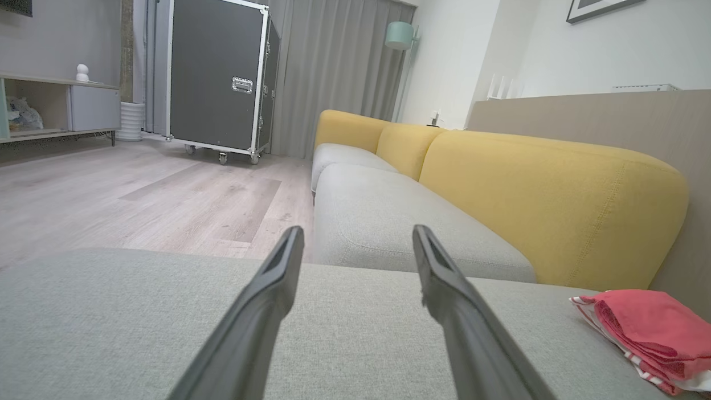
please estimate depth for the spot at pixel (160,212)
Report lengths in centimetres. 134 centimetres
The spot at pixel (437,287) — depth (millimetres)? 78 millimetres
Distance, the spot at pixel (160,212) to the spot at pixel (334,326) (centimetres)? 140 centimetres
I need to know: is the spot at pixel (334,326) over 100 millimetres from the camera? Yes
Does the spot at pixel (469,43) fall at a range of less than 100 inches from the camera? Yes
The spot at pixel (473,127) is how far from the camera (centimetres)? 185 centimetres
